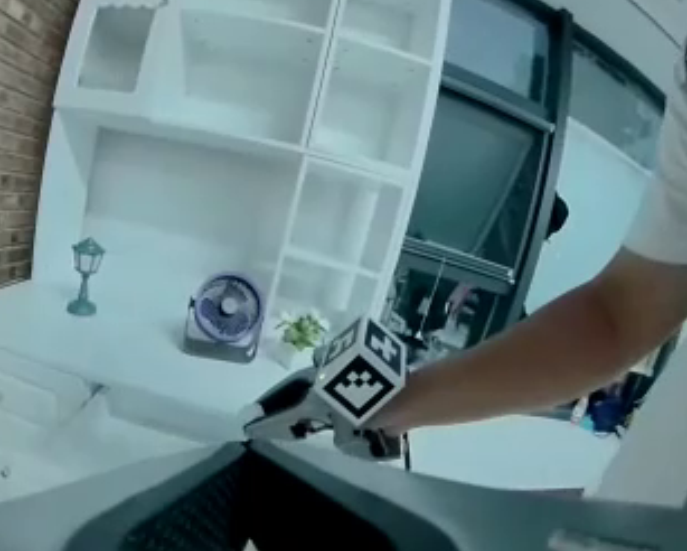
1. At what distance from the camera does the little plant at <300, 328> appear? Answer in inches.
29.8
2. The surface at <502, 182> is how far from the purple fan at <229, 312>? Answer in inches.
63.1
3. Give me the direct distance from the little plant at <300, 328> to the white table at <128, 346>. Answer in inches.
15.2
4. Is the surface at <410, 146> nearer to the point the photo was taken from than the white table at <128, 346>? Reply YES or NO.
NO
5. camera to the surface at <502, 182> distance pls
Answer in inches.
68.7
